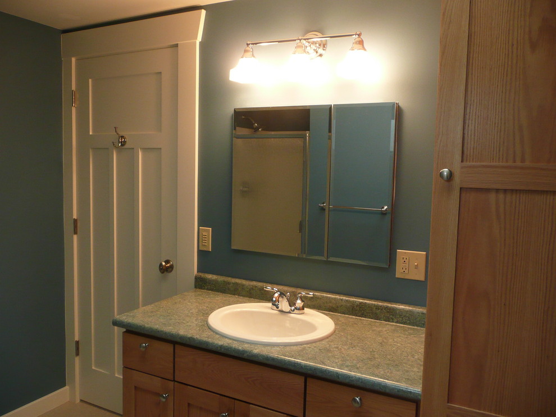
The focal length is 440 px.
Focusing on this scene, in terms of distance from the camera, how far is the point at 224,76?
2111mm

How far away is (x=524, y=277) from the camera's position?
101 cm

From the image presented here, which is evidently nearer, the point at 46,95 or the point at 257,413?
the point at 257,413

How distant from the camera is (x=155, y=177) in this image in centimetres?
235

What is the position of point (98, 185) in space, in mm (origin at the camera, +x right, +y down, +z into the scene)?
(-1041, -132, 2559)

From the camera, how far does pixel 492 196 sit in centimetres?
104

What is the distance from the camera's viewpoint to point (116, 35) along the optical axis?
2.38 m

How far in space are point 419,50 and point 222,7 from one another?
0.96 m

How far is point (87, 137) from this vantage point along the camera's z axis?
2559 millimetres

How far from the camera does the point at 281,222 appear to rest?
2.01 meters

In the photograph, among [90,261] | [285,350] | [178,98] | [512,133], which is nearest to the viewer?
[512,133]

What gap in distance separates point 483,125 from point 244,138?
121cm

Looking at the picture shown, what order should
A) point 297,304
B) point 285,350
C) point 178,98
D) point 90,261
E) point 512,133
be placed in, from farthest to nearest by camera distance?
1. point 90,261
2. point 178,98
3. point 297,304
4. point 285,350
5. point 512,133

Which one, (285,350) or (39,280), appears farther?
(39,280)

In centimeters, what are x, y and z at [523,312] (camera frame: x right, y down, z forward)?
(57, 24, 102)

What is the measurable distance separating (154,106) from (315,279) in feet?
4.04

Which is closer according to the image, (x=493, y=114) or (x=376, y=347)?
(x=493, y=114)

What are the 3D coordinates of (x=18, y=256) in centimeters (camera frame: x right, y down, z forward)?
(-142, 26, 241)

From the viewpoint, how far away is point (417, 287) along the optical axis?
1.75 m

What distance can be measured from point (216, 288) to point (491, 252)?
141cm

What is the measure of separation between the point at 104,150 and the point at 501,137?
213 cm

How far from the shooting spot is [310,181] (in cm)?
191

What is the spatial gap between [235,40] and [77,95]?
1105 mm
